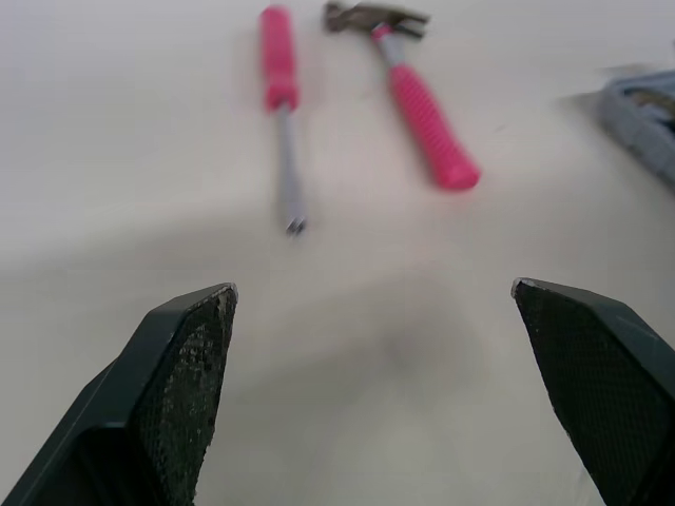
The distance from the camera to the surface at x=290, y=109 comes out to 20.1 cm.
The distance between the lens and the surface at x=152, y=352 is 6.4 cm.
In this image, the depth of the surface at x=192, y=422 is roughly 7.2 cm.
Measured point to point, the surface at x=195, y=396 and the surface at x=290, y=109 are 16.0 cm apart.
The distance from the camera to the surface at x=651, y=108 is 22.7 cm.
